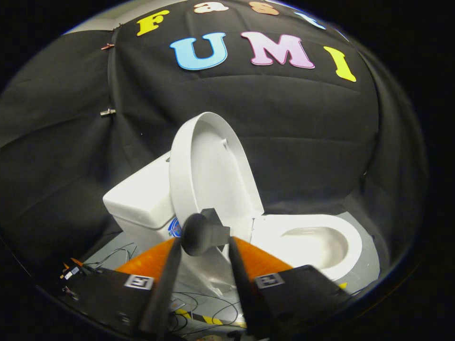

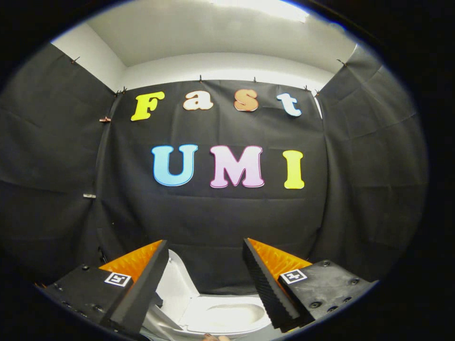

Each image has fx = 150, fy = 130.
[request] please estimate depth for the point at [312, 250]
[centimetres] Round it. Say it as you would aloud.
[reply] Ninety-four centimetres
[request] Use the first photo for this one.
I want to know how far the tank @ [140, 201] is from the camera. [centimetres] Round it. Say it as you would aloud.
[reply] Seventeen centimetres
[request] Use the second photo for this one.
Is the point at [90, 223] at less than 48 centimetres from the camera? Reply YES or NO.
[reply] NO
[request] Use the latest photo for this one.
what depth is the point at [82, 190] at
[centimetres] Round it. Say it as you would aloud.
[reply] Sixty-five centimetres
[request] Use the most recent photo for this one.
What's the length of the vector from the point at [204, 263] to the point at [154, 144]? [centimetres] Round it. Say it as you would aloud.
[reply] One hundred three centimetres
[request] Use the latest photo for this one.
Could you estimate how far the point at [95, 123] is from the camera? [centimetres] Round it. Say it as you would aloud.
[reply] Eighty-one centimetres
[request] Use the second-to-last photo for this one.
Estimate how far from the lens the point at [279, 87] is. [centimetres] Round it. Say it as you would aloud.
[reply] Sixty-four centimetres
